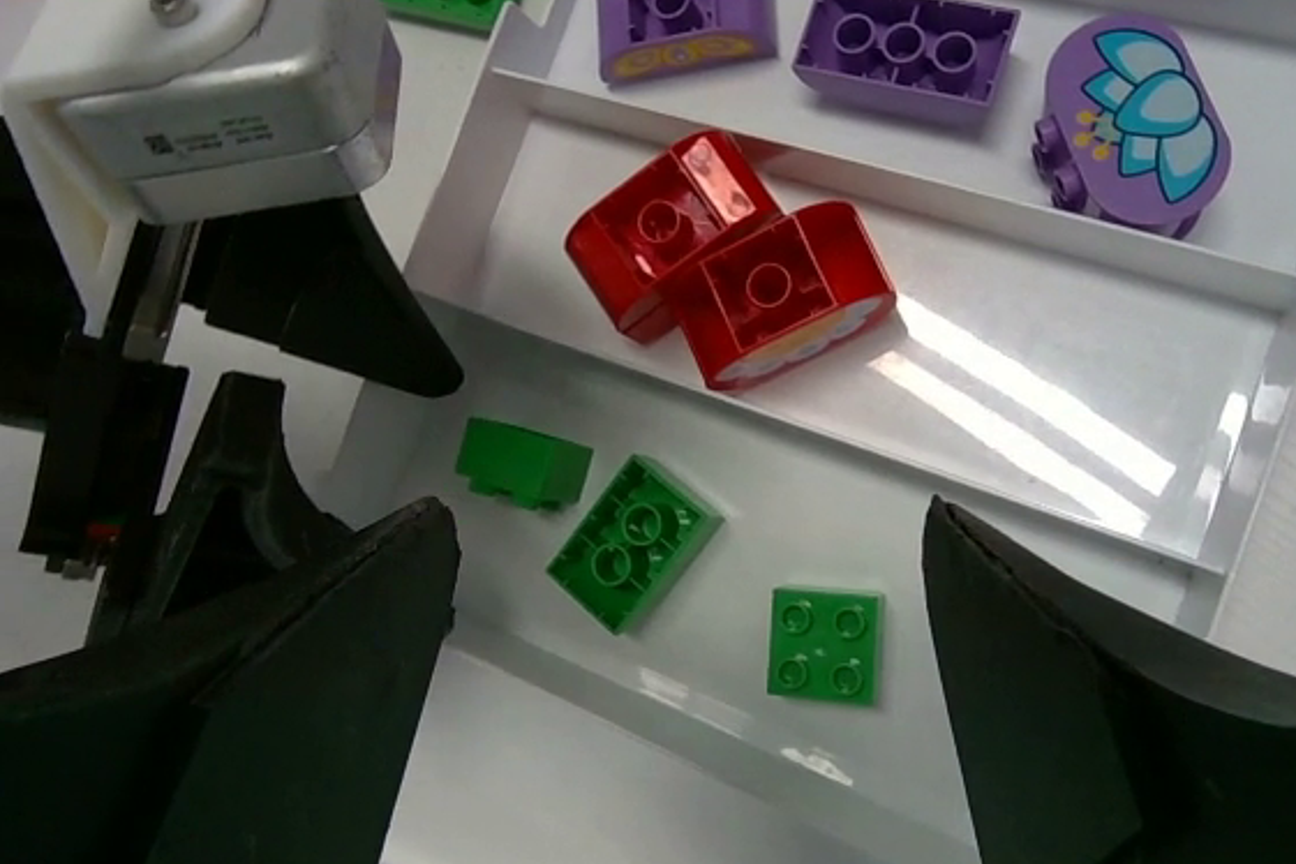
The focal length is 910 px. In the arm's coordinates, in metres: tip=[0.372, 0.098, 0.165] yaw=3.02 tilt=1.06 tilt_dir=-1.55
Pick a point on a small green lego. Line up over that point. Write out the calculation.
Small green lego: at (645, 530)
Going straight down, the gripper lands at: (824, 544)
Offset right in the image ~ -0.056 m
Offset up in the image ~ 0.005 m
Image right, in the arm's axes = (cos(yaw), sin(yaw)) = (cos(3.02), sin(3.02)) = (-0.993, 0.121)
Image up, in the arm's axes = (-sin(yaw), cos(yaw)) = (-0.121, -0.993)
Move = offset right * image right + offset up * image up = -0.056 * (-0.993, 0.121) + 0.005 * (-0.121, -0.993) = (0.055, -0.012) m
New position = tip + move = (0.372, 0.098) + (0.055, -0.012) = (0.427, 0.086) m
Length of the move = sqrt(0.055**2 + (-0.012)**2) = 0.056 m
Lined up already (within 0.02 m)? 0.056 >= 0.02, so no
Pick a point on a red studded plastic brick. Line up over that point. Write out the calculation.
Red studded plastic brick: at (696, 195)
Going straight down, the gripper lands at: (824, 544)
Offset right in the image ~ -0.031 m
Offset up in the image ~ 0.103 m
Image right, in the arm's axes = (cos(yaw), sin(yaw)) = (cos(3.02), sin(3.02)) = (-0.993, 0.121)
Image up, in the arm's axes = (-sin(yaw), cos(yaw)) = (-0.121, -0.993)
Move = offset right * image right + offset up * image up = -0.031 * (-0.993, 0.121) + 0.103 * (-0.121, -0.993) = (0.018, -0.106) m
New position = tip + move = (0.372, 0.098) + (0.018, -0.106) = (0.390, -0.008) m
Length of the move = sqrt(0.018**2 + (-0.106)**2) = 0.108 m
Lined up already (within 0.02 m)? 0.108 >= 0.02, so no
